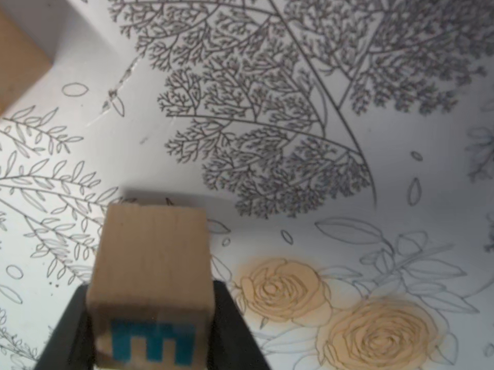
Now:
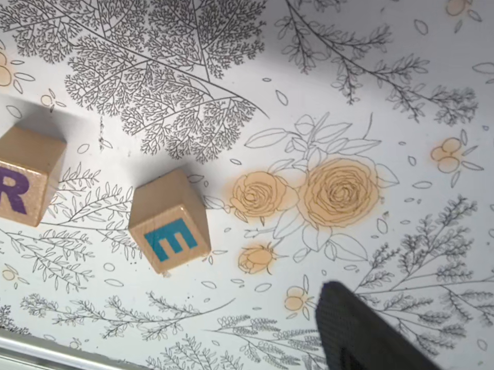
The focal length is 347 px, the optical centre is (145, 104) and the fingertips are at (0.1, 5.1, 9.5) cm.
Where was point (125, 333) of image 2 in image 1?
out of view
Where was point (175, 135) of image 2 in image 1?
[231, 154]
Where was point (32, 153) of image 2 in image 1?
out of view
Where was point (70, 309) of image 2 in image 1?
out of view
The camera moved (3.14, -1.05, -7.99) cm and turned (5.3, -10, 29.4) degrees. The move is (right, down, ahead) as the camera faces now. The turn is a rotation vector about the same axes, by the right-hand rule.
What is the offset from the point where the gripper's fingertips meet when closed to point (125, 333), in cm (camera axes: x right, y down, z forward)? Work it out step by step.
In image 1: out of view, so can't triangulate
Depth: about 21.9 cm
Right of the camera: about -1.3 cm
Down from the camera: about 13.5 cm
Offset = (right, down, depth) - fingertips = (-1.3, 13.5, 21.9) - (0.1, 5.1, 9.5) = (-1.4, 8.4, 12.4) cm
Between the fingers? no
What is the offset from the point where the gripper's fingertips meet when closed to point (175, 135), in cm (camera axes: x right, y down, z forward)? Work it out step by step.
In image 1: (231, 154)
Lens distortion: small
Without the rotation = (231, 154) rotated by (-5.3, 10, -29.4) degrees = (321, 121)
Disparity in x = 321 - 175 = 146 px
Pixels from centre = 321 - 145 = 176 px
Depth = (focal length * move right - pixels from centre * move ahead) / disparity = (347 * 3.14 - 176 * (-7.99)) / 146 = (1089.58 - (-1406.24)) / 146 = 2495.82 / 146 = 17.1 cm
Right of the camera = (x - centre x) * depth / focal length = (175 - 145) * 17.1 / 347 = 1.5 cm
Down from the camera = (y - centre y) * depth / focal length = (135 - 104) * 17.1 / 347 = 1.5 cm
Offset = (right, down, depth) - fingertips = (1.5, 1.5, 17.1) - (0.1, 5.1, 9.5) = (1.4, -3.6, 7.6) cm
Between the fingers? no
